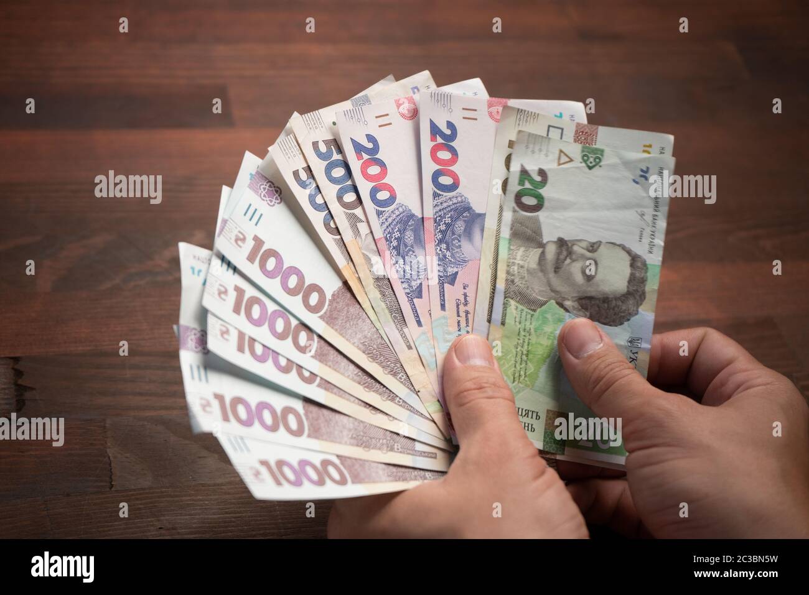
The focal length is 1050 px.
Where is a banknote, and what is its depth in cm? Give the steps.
Pixel: (358, 229)
Opposite edges: (329, 108), (445, 431)
Size in pixels = sqrt((445 - 329)**2 + (431 - 108)**2) = 343 px
Physical size ~ 14.4 cm
Distance from the camera = focal length * physical size / size in pixels = 1050 * 14.4 / 343 = 44.1 cm
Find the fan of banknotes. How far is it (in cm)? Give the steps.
Pixel: (415, 282)
Opposite edges: (188, 399), (670, 145)
Size in pixels = sqrt((670 - 188)**2 + (399 - 145)**2) = 545 px
Physical size ~ 22.7 cm
Distance from the camera = focal length * physical size / size in pixels = 1050 * 22.7 / 545 = 43.7 cm
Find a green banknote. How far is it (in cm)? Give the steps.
Pixel: (574, 274)
Opposite edges: (552, 454), (590, 145)
Size in pixels = sqrt((590 - 552)**2 + (454 - 145)**2) = 311 px
Physical size ~ 13.1 cm
Distance from the camera = focal length * physical size / size in pixels = 1050 * 13.1 / 311 = 44.2 cm
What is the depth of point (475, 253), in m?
0.45
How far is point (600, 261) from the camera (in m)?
0.44
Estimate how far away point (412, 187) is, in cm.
45.2
